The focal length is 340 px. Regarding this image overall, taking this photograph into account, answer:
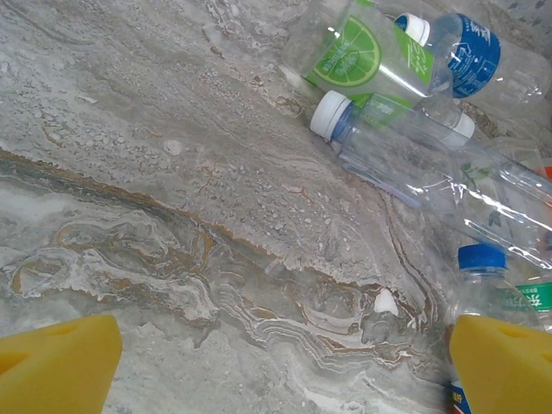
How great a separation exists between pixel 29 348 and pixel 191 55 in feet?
0.68

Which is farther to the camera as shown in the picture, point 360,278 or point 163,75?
point 360,278

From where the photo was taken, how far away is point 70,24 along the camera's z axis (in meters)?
0.20

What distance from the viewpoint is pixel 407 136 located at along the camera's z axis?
8.46 inches

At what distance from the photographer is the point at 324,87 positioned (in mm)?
255

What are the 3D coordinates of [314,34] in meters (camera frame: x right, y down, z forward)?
(0.022, -0.113, 0.220)

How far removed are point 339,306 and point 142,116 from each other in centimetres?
17.3

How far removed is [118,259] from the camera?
0.582ft

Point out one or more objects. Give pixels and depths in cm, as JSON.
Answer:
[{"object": "table", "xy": [172, 216], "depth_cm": 19.5}]

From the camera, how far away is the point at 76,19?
0.664 feet

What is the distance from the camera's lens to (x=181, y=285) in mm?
187

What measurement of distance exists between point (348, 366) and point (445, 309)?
0.10 m

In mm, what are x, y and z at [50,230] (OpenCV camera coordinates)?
(-115, 12, 168)

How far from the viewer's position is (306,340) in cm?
20.9

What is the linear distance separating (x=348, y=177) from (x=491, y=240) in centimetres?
10.5

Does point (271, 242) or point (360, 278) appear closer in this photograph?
point (271, 242)

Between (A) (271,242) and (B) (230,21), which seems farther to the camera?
(B) (230,21)

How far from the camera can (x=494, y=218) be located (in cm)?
21.8
